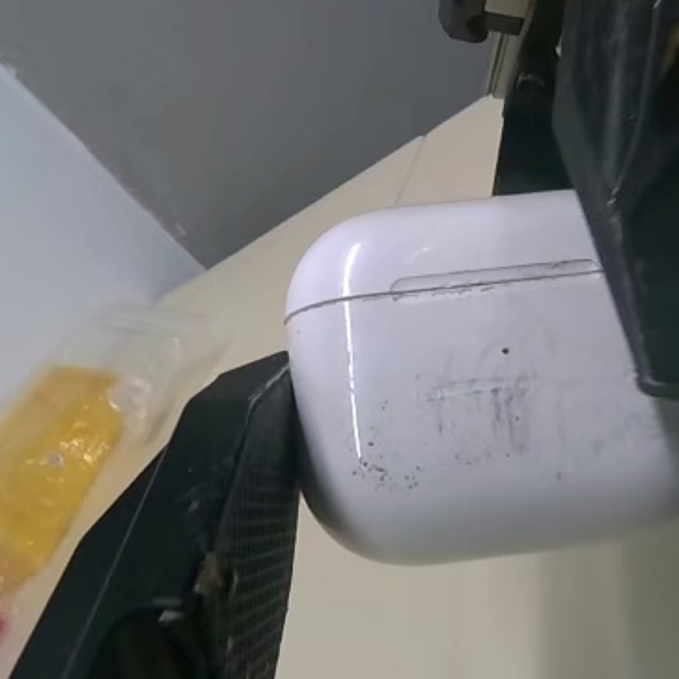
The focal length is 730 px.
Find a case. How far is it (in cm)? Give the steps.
Position in the image: (498, 385)
Edges: (479, 200), (521, 550)
Span in the image = √((521 - 479)² + (550 - 200)²) = 353 px
True span ≈ 4.3 cm
Depth = focal length × true span / span in the image = 730 × 4.3 / 353 = 8.9 cm
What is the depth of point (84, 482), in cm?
47.6
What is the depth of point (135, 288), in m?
0.824
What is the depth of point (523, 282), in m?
0.086
